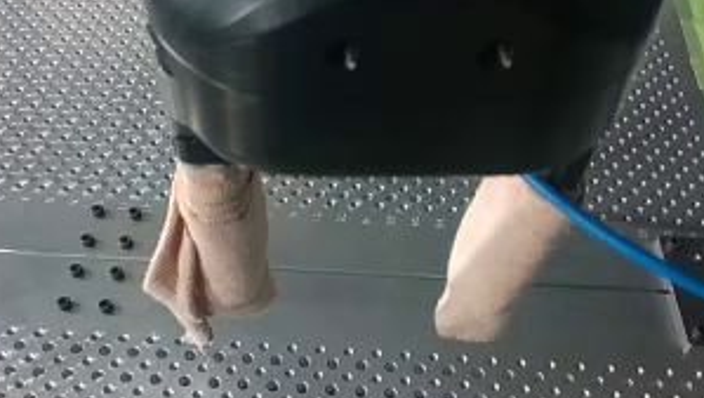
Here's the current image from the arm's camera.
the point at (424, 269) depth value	553 millimetres.
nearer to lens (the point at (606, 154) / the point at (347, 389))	The point at (347, 389).
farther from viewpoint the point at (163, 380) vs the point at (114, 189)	The point at (114, 189).
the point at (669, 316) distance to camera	533 millimetres.
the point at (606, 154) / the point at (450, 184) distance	146 millimetres.
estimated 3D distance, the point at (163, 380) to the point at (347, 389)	126 millimetres.
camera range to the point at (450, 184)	616 millimetres.
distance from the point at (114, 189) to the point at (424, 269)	267 millimetres.
